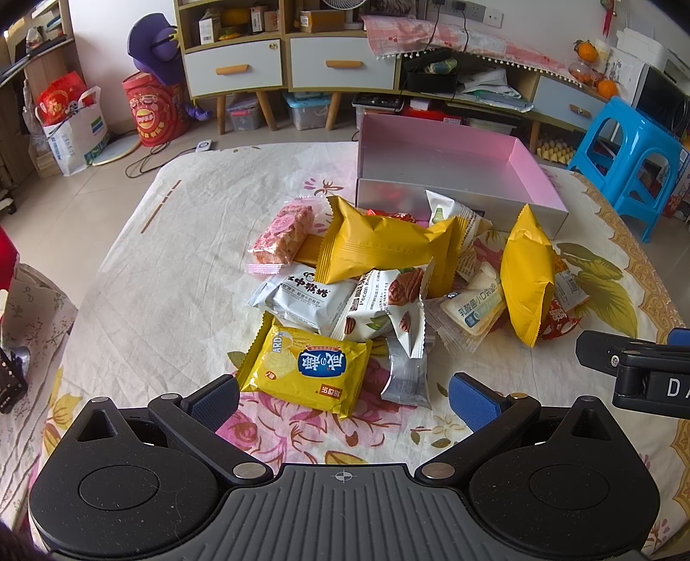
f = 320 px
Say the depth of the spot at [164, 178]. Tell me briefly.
Estimated at 40.2 cm.
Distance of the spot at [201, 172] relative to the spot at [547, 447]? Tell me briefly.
47.8 cm
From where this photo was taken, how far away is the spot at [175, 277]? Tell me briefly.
29.6 cm or so.
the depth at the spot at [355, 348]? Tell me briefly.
Maybe 23.3 cm.
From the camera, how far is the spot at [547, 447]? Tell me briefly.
The spot at [547, 447] sits about 6.0 cm away.
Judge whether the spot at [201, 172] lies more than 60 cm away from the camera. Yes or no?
No.
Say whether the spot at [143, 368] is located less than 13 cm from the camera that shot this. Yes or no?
No.
